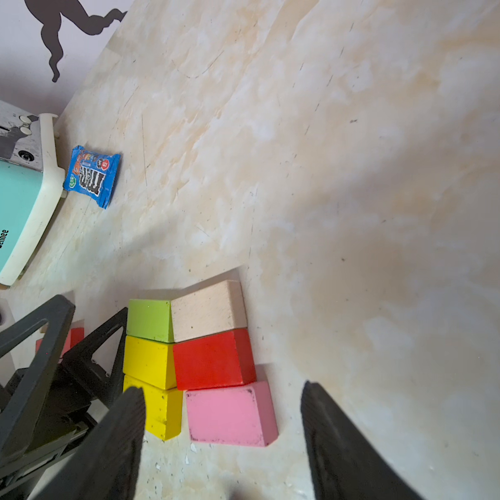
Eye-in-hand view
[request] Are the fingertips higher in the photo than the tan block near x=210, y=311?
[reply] No
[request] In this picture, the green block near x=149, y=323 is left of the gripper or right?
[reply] Left
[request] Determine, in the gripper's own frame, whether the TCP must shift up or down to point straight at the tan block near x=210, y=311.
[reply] Down
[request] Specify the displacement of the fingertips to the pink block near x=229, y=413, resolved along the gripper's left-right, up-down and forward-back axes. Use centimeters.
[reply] Right: 0 cm, then down: 8 cm, then forward: 5 cm
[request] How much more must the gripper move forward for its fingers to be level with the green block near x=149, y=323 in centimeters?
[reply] About 12 cm
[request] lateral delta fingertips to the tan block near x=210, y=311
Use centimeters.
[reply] Left: 1 cm
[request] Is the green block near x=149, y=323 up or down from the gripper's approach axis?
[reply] Down
